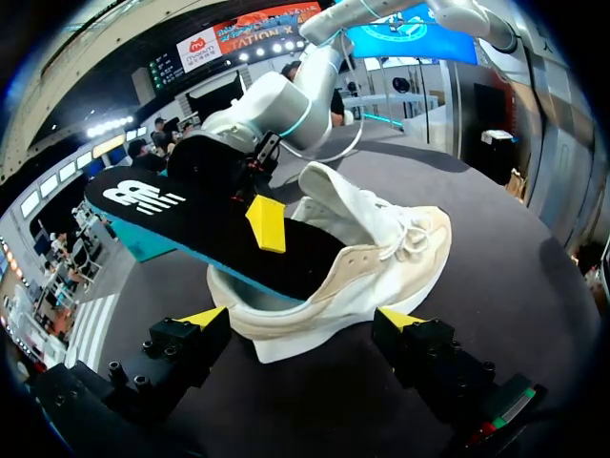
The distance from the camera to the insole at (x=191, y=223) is 113mm.
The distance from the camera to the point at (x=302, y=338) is 178mm.
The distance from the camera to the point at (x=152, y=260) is 413mm.
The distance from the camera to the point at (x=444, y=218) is 197mm.
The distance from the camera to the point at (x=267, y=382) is 171mm.
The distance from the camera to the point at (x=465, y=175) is 353mm.
